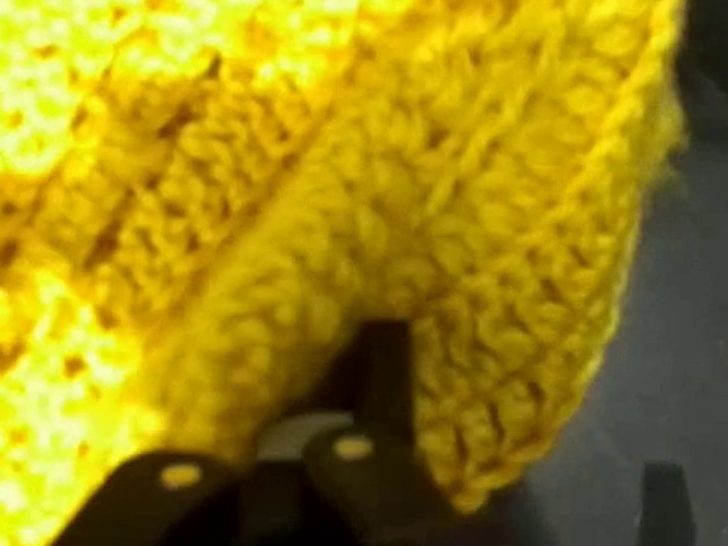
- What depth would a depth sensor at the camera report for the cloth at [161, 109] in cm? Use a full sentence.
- The cloth at [161, 109] is at a depth of 17.3cm.
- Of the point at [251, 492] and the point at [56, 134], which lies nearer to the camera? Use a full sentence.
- Between the point at [251, 492] and the point at [56, 134], the one more in the foreground is the point at [251, 492].
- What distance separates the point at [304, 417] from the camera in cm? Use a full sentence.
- The scene depth at the point at [304, 417] is 14.6cm.
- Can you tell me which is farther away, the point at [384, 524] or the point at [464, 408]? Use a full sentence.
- Given the point at [384, 524] and the point at [464, 408], the farther one from the lens is the point at [464, 408].
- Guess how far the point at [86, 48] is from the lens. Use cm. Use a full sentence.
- Relative to the camera, the point at [86, 48] sits at a depth of 17.3cm.
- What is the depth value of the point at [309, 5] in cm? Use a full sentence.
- The z-distance from the camera to the point at [309, 5] is 17.0cm.
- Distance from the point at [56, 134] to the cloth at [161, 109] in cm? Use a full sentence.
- As the crow flies, the cloth at [161, 109] to the point at [56, 134] is 1.7cm.
